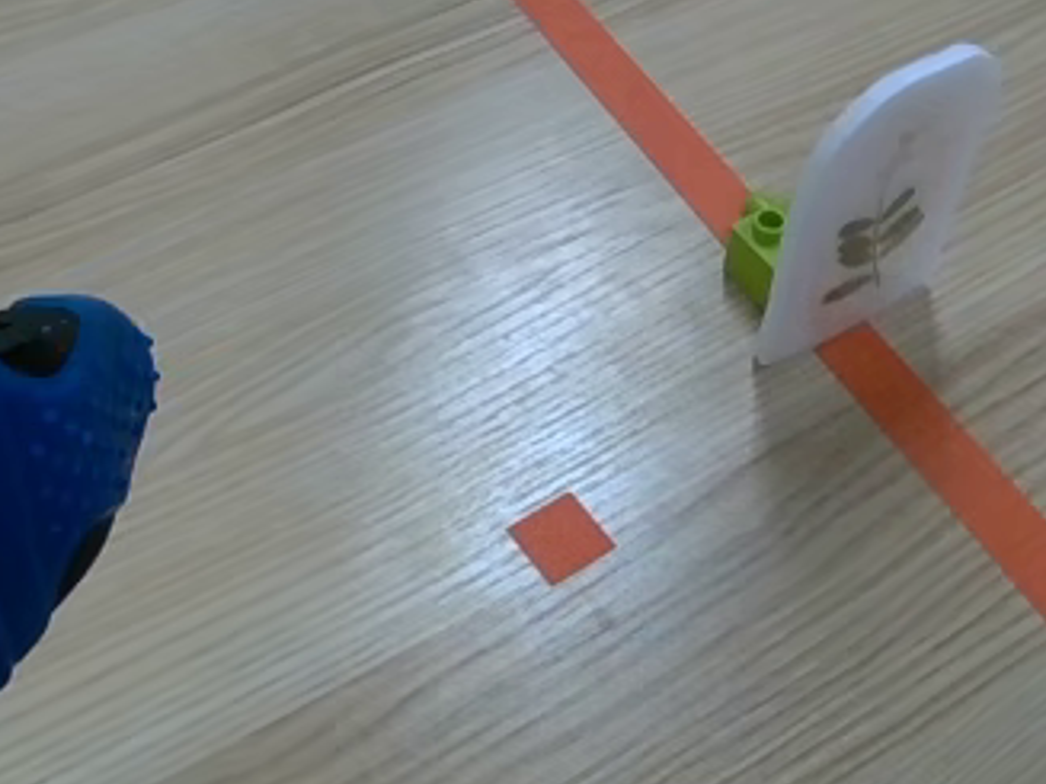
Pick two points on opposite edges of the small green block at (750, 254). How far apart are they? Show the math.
Actual size ~ 2.8 cm
Endpoints: (742, 290), (765, 197)
Size in the image = sqrt((765 - 742)**2 + (290 - 197)**2) = 96 px
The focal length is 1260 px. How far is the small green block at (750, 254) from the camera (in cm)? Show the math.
Distance from the camera = focal length * actual size / size in the image = 1260 * 2.8 / 96 = 36.8 cm
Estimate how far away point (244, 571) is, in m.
0.32
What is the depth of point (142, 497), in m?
0.33
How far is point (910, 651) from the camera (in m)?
0.31
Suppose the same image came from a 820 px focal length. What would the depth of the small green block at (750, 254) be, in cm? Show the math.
Distance from the camera = focal length * actual size / size in the image = 820 * 2.8 / 96 = 23.9 cm
